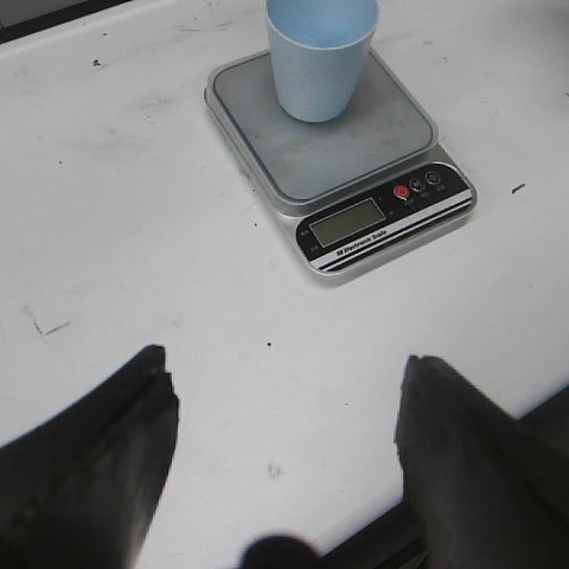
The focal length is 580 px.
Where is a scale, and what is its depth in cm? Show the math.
Pixel: (362, 186)
Edges: (260, 193), (413, 100)
Span in the image = √((413 - 260)² + (193 - 100)²) = 179 px
Physical span ≈ 14.3 cm
Distance = focal length × physical span / span in the image = 580 × 14.3 / 179 = 46.3 cm
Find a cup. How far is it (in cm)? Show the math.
Pixel: (317, 85)
Edges: (272, 61), (364, 61)
Span in the image = 364 - 272 = 92 px
Physical span ≈ 6.3 cm
Distance = focal length × physical span / span in the image = 580 × 6.3 / 92 = 39.7 cm
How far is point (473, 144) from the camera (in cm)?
49.1
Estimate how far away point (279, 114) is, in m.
0.45
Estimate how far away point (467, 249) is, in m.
0.44
